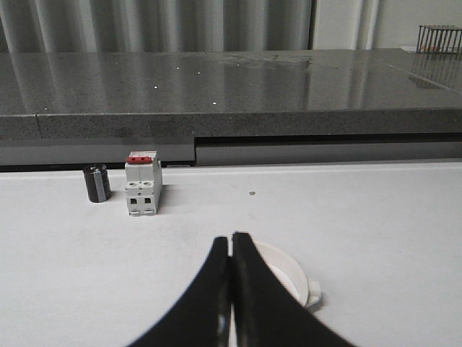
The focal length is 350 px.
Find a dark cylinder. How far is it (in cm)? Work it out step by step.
Pixel: (97, 183)
Edges: (93, 165), (101, 202)
Span in the image = sqrt((101 - 93)**2 + (202 - 165)**2) = 38 px
Actual span ~ 5.1 cm
Depth = focal length * actual span / span in the image = 350 * 5.1 / 38 = 47.0 cm
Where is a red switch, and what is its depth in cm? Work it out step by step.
Pixel: (142, 184)
Edges: (143, 151), (143, 214)
Span in the image = 214 - 151 = 63 px
Actual span ~ 8.2 cm
Depth = focal length * actual span / span in the image = 350 * 8.2 / 63 = 45.6 cm
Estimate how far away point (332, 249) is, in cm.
40.1
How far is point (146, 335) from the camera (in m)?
0.064
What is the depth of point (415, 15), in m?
1.112
